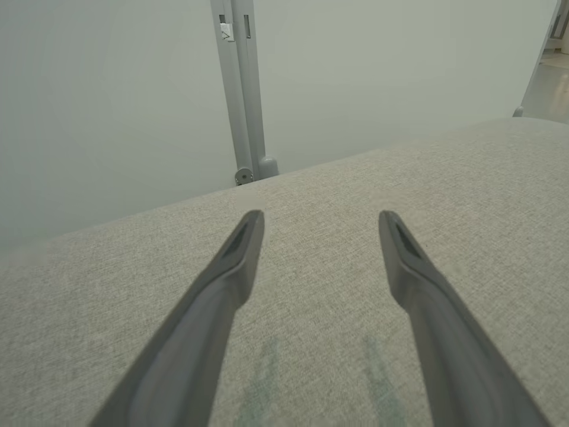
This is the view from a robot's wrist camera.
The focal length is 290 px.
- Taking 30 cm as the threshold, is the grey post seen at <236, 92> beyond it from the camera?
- yes
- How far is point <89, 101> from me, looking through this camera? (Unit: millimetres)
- 437 mm
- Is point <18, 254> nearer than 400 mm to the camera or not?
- yes
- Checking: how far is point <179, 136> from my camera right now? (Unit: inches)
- 20.3 in
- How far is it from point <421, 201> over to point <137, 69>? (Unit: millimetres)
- 445 mm
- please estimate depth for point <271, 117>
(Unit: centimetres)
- 58.4 cm
